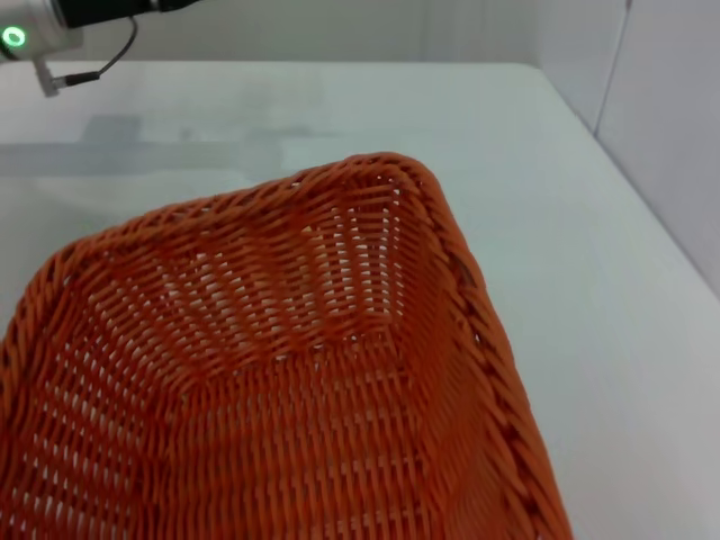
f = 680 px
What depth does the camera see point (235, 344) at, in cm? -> Estimated at 40.6 centimeters.
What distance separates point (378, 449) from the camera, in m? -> Around 0.366 meters.
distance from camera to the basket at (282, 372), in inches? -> 16.2 inches or so.
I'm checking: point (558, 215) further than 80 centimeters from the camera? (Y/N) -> N
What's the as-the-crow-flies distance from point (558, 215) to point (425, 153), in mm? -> About 146 millimeters.
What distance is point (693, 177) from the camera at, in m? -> About 0.502 meters.
